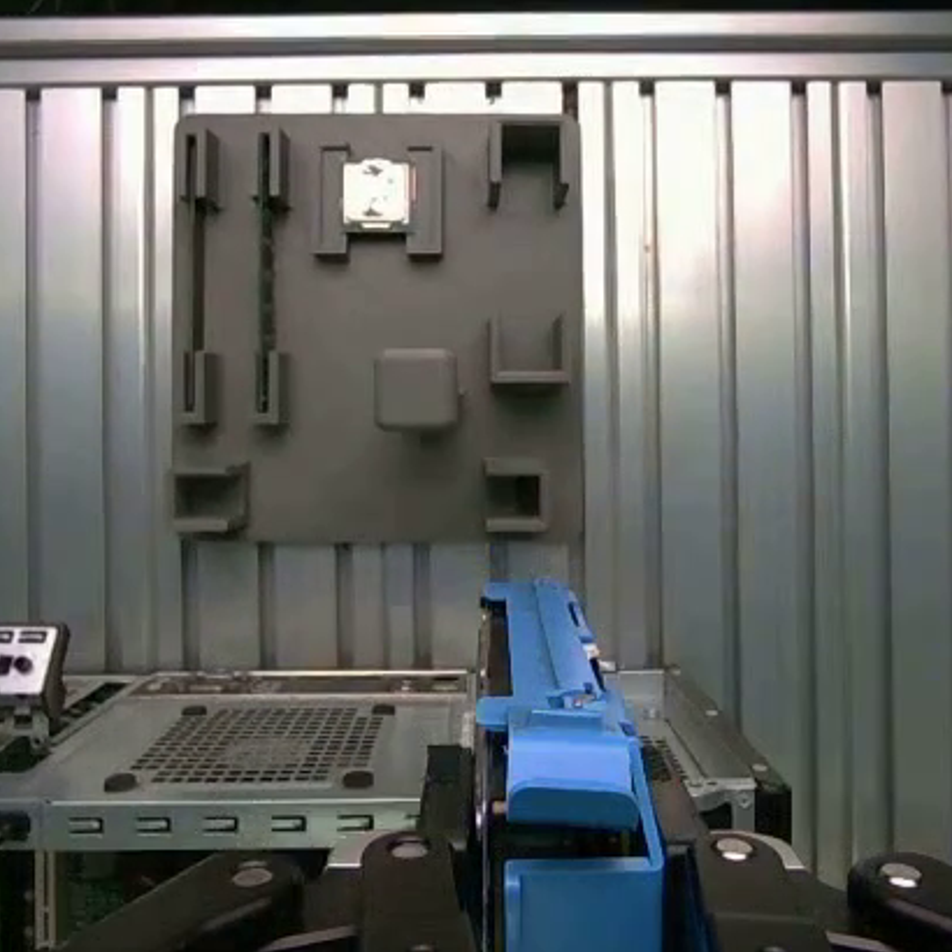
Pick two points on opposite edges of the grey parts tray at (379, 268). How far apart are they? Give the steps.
Physical size ≈ 21.5 cm
Opposite edges: (377, 117), (377, 539)
Size in pixels = 539 − 117 = 422 px
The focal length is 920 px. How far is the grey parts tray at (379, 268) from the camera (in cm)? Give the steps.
Distance = focal length × physical size ÷ size in pixels = 920 × 21.5 ÷ 422 = 46.9 cm
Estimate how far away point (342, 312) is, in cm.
46.5
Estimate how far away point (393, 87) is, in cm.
47.6
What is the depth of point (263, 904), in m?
0.10
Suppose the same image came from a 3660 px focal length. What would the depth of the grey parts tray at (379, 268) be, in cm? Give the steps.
Distance = focal length × physical size ÷ size in pixels = 3660 × 21.5 ÷ 422 = 186.5 cm
